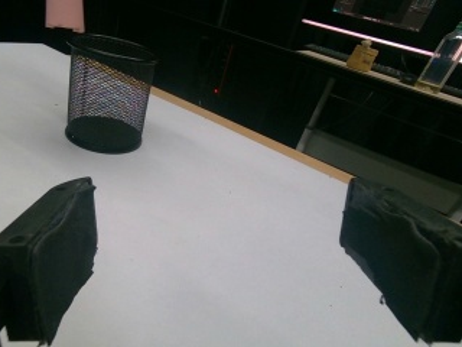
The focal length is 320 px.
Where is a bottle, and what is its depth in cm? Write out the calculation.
Pixel: (454, 44)
Edge pixels: (438, 45), (459, 58)
Size in the image = √((459 - 438)² + (58 - 45)²) = 25 px
Real size ≈ 7.7 cm
Distance = focal length × real size / size in the image = 320 × 7.7 / 25 = 98.6 cm
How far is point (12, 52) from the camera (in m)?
0.536
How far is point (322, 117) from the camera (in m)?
1.642
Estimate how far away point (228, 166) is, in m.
0.365
